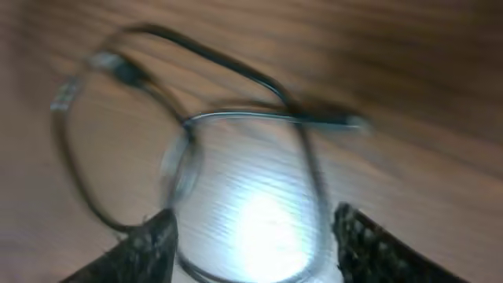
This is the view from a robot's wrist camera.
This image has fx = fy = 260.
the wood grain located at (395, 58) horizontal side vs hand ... right
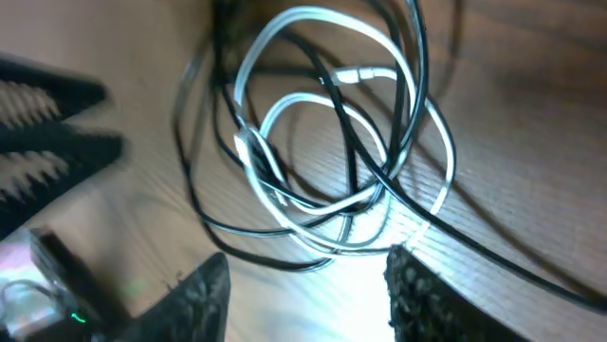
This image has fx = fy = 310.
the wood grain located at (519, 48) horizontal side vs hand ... right
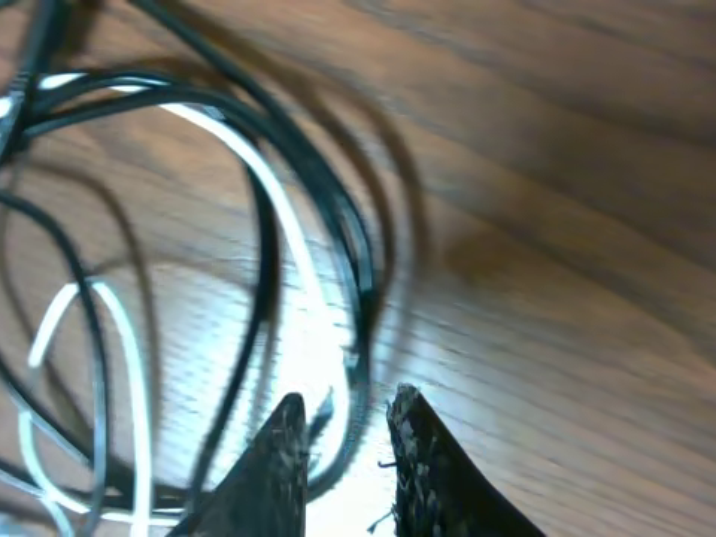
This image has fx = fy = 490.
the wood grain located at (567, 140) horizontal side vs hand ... right
